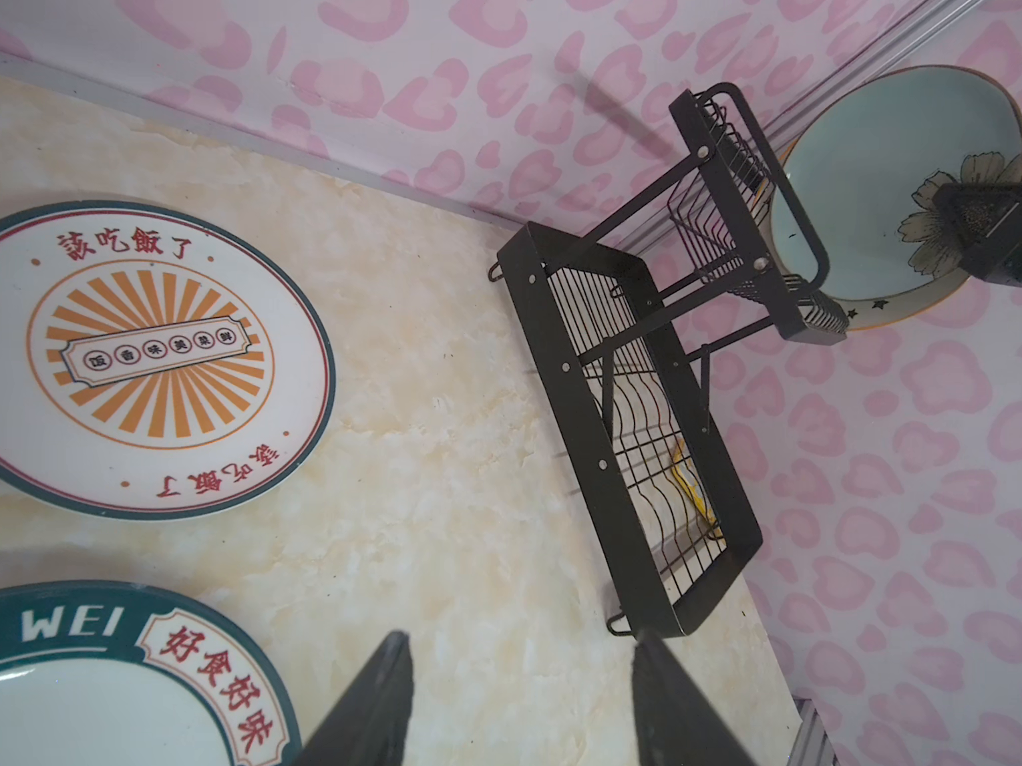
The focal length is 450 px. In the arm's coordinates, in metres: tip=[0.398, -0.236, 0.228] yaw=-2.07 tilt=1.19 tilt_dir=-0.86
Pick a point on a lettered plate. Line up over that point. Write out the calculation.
Lettered plate: pixel (89, 691)
Going straight down, the gripper lands at: (237, 695)
Offset right in the image ~ -0.056 m
Offset up in the image ~ 0.000 m
Image right, in the arm's axes = (cos(yaw), sin(yaw)) = (cos(-2.07), sin(-2.07)) = (-0.479, -0.878)
Image up, in the arm's axes = (-sin(yaw), cos(yaw)) = (0.878, -0.479)
Move = offset right * image right + offset up * image up = -0.056 * (-0.479, -0.878) + 0.000 * (0.878, -0.479) = (0.027, 0.049) m
Goal = tip + move = (0.398, -0.236) + (0.027, 0.049) = (0.425, -0.187) m
Distance to move = sqrt(0.027**2 + 0.049**2) = 0.056 m
Lined up to begin with (within 0.02 m)? 0.056 >= 0.02, so no
